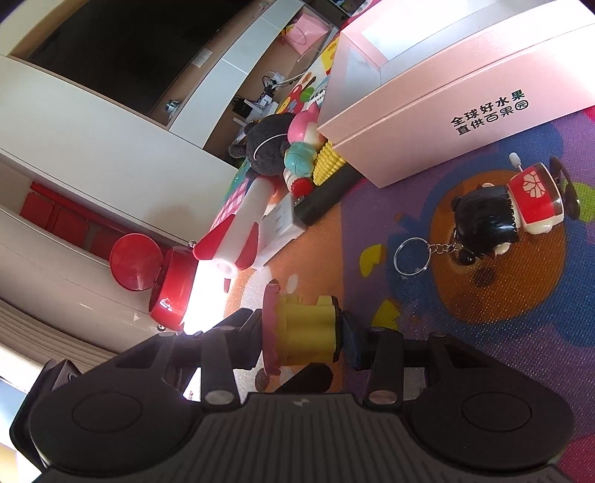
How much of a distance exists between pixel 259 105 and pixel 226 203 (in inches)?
57.63

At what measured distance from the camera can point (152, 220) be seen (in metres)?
1.047

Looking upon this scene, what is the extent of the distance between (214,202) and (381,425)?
1269mm

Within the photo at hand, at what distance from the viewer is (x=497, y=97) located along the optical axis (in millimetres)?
100

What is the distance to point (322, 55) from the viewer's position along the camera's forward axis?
410 millimetres

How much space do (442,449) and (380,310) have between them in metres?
0.119

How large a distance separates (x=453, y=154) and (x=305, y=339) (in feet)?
0.454

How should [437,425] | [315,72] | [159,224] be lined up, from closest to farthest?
[437,425] < [315,72] < [159,224]

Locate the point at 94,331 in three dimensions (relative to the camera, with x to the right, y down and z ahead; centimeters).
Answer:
(-75.7, 29.5, 77.4)

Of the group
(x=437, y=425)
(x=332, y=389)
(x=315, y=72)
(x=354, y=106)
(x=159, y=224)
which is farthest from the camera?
(x=159, y=224)

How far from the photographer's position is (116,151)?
941 mm

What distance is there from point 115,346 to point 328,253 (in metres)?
1.005

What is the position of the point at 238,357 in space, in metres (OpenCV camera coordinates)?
(-0.023, 0.039, 0.094)

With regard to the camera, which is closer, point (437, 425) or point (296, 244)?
point (437, 425)

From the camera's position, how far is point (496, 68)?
86mm

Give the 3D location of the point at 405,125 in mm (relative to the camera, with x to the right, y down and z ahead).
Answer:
(58, -71, 138)

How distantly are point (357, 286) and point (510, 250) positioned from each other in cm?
9.9

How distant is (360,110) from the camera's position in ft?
0.455

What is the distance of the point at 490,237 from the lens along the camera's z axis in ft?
0.303

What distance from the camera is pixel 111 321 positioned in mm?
804

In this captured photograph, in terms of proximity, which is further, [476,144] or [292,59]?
[292,59]

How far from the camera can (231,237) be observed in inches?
10.20

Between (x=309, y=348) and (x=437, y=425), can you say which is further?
(x=309, y=348)
